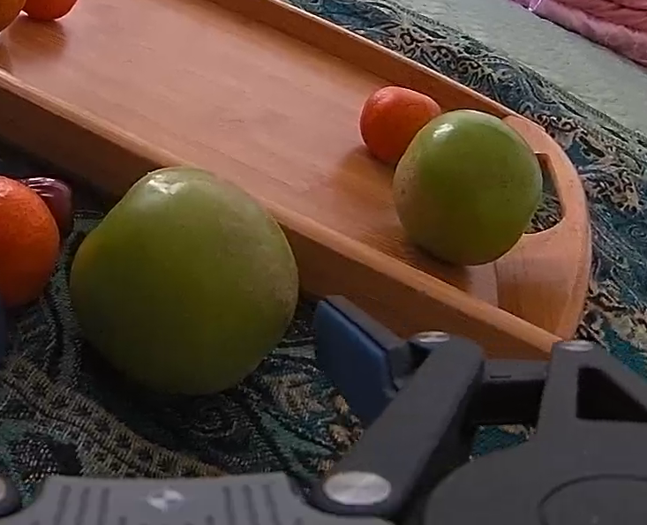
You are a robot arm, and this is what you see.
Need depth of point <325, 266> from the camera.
Close to 20.6 centimetres.
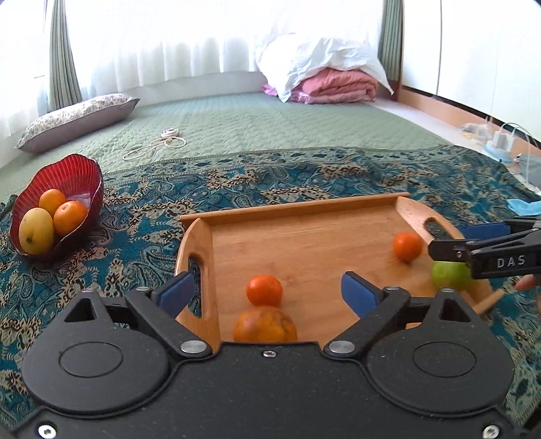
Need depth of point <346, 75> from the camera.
Close to 115.6 centimetres.
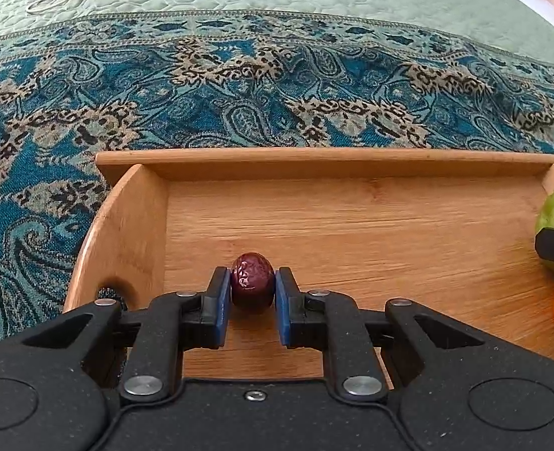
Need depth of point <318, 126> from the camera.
Close to 27.3 centimetres.
